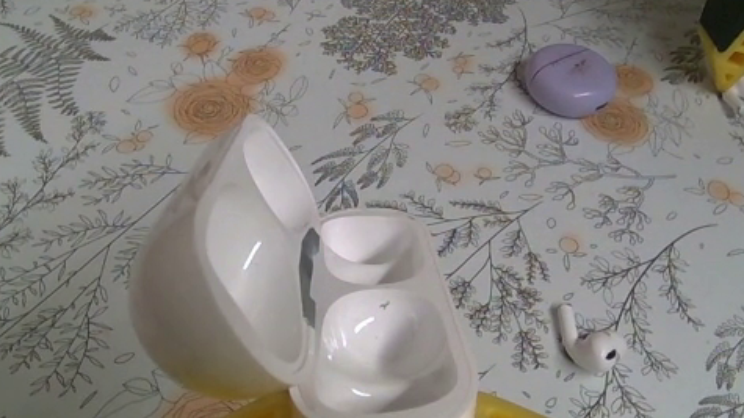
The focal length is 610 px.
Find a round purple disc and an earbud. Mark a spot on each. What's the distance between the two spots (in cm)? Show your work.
Round purple disc: at (569, 77), depth: about 32.9 cm
Earbud: at (595, 351), depth: about 23.3 cm
Offset across the image: about 12.6 cm
Depth offset = 32.9 - 23.3 = 9.6 cm
Straight-line distance = sqrt(offset across the image^2 + depth offset^2) = sqrt(12.6^2 + 9.6^2) = 15.8 cm
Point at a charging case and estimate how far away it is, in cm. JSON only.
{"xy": [259, 296], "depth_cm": 7.0}
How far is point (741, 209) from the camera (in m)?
0.30
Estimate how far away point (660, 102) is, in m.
0.35
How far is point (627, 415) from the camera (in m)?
0.23
